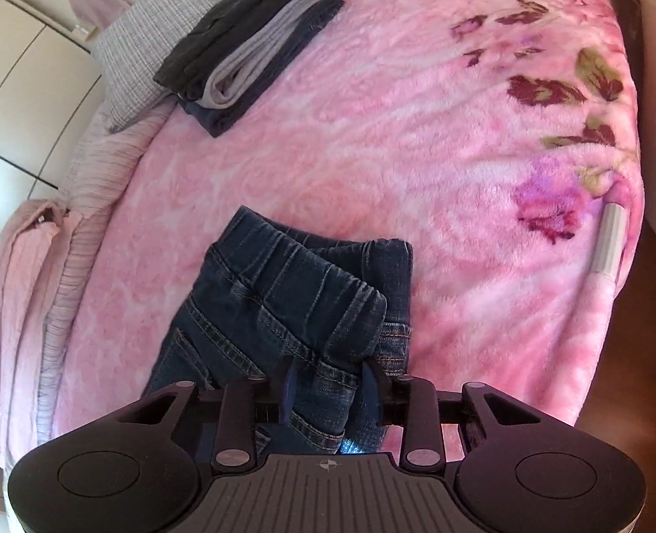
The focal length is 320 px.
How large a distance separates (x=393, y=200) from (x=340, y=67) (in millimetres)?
235

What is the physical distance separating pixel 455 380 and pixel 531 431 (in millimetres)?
119

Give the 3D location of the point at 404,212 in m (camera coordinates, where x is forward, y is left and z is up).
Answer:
(0.230, -0.055, 0.039)

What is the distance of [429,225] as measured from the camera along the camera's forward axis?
21.5 cm

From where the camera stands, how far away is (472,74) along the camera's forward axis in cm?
23.9

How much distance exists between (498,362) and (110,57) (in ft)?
3.16

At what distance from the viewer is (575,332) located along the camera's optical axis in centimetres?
14.5

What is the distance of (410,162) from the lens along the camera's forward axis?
24.3 centimetres

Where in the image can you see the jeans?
(285, 299)

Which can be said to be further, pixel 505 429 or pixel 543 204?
pixel 543 204

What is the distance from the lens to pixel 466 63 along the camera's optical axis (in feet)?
0.81

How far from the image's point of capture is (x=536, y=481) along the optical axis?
0.137 ft

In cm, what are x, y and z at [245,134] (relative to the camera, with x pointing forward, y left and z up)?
(41.9, 11.4, 18.6)

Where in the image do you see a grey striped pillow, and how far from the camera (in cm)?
[146,64], 55.4 cm

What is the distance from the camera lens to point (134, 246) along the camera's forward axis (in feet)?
1.66

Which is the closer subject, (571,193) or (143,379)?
(571,193)

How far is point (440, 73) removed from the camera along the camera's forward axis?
26.2cm

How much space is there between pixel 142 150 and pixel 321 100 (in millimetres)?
541

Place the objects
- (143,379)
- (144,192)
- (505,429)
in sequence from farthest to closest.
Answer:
(144,192) > (143,379) > (505,429)
